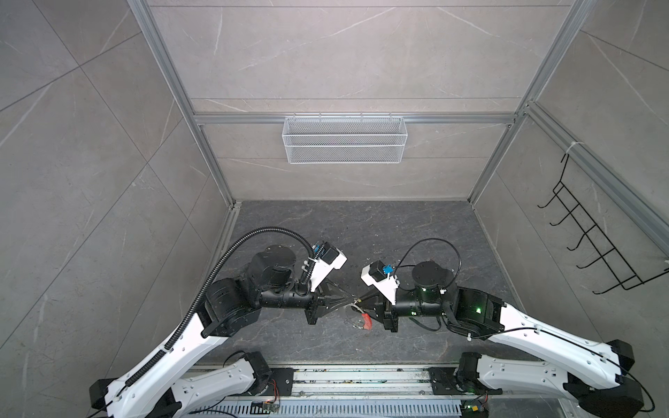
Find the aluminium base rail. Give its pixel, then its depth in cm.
(320, 391), 74.5 cm
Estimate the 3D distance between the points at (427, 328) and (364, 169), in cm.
74.1
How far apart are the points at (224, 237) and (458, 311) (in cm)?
98.6
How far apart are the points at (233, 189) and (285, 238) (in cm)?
38.5
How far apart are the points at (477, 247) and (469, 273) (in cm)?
14.0
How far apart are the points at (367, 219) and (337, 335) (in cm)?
51.7
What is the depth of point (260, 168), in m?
1.117
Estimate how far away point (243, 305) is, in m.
0.409
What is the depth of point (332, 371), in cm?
78.0
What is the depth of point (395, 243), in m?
1.071
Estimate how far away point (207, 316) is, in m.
0.397
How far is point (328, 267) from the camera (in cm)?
48.3
